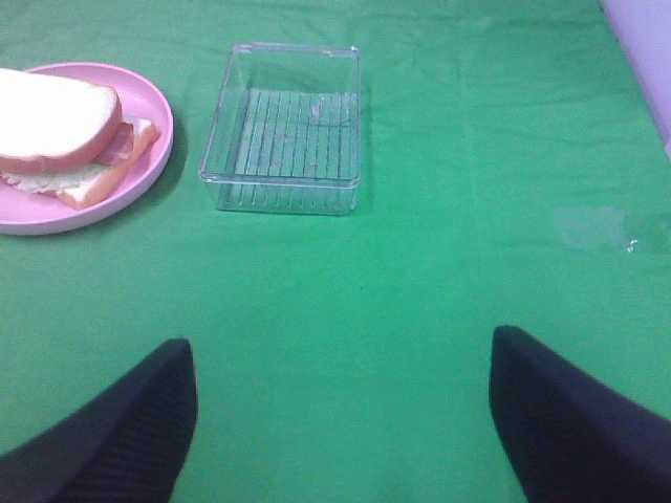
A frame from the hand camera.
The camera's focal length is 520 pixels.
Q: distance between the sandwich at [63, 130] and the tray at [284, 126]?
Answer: Around 19.8 cm, point to point.
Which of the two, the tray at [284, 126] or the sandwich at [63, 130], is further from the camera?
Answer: Farther: the tray
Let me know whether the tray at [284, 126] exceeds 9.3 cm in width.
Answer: yes
